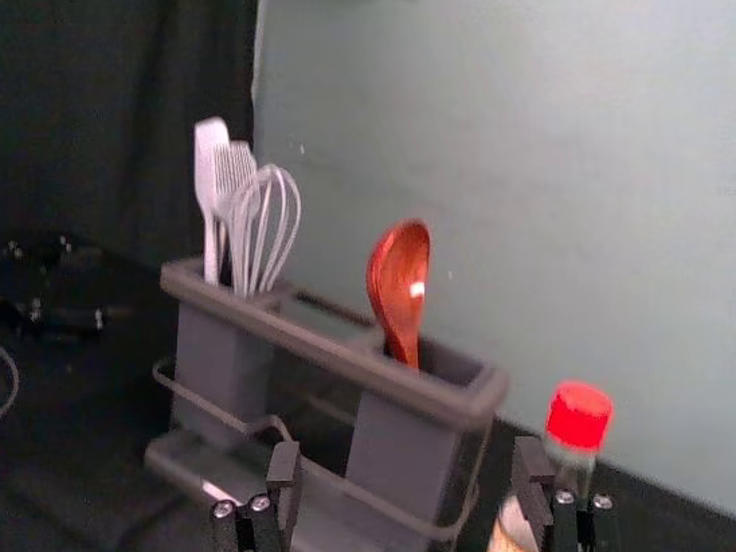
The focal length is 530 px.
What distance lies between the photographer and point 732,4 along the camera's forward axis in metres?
0.621

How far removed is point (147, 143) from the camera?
0.890 m

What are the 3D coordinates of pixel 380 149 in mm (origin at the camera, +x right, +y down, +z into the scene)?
(21, -211, 879)

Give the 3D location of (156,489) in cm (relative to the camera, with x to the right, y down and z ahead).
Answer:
(-15.5, 15.7, 39.1)

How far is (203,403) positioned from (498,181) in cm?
58.0

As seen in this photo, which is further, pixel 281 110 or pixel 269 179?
pixel 281 110

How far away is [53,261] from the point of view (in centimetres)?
44.1

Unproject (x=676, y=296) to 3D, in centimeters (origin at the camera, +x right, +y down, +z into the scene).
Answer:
(42.6, 2.8, 72.4)

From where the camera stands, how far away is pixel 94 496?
376mm

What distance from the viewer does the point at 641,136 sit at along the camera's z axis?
70.0 cm

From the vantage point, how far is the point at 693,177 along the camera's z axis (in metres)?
0.683

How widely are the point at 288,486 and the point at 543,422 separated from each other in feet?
2.608

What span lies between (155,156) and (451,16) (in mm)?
537

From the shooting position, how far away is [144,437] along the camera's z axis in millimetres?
439

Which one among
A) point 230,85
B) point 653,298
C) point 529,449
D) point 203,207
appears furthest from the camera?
point 230,85

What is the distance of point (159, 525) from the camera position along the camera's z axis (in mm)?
363

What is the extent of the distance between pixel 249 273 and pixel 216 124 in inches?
4.36

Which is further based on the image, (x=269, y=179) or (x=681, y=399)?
(x=681, y=399)

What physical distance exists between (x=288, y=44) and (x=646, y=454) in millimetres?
884

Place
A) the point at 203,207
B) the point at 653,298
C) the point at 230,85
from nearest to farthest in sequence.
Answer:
the point at 203,207 < the point at 653,298 < the point at 230,85

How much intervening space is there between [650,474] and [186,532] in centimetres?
70.8

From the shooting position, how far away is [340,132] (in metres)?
0.906
